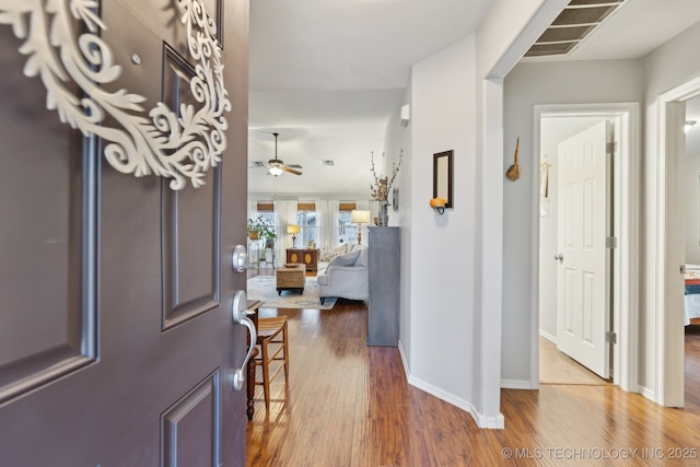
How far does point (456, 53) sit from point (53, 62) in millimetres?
2352

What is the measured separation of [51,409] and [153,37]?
1.91 feet

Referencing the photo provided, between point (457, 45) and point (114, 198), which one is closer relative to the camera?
point (114, 198)

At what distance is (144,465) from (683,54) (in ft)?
10.8

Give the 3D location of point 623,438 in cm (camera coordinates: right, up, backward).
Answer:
(159, -119, -182)

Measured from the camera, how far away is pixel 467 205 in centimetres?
209

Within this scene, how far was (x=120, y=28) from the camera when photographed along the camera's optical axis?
0.48 metres

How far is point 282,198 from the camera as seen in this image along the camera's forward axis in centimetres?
933

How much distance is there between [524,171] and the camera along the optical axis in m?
2.30

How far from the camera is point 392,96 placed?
11.2 feet

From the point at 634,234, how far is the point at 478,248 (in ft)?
4.28

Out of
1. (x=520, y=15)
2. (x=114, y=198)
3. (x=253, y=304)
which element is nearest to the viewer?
(x=114, y=198)

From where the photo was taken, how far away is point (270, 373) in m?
2.58

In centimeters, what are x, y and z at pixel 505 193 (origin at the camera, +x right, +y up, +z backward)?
(115, 30, -231)

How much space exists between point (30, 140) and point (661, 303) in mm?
3120

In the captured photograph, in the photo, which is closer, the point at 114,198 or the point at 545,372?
the point at 114,198

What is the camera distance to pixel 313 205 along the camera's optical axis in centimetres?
934

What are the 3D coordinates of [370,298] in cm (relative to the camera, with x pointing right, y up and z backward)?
(20, -65, -317)

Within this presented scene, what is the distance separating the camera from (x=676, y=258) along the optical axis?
212 cm

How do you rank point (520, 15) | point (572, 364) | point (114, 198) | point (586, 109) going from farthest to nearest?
1. point (572, 364)
2. point (586, 109)
3. point (520, 15)
4. point (114, 198)

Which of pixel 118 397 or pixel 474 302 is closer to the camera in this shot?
pixel 118 397

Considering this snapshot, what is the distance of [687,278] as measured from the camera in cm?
357

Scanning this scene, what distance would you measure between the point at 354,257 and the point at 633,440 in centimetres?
342
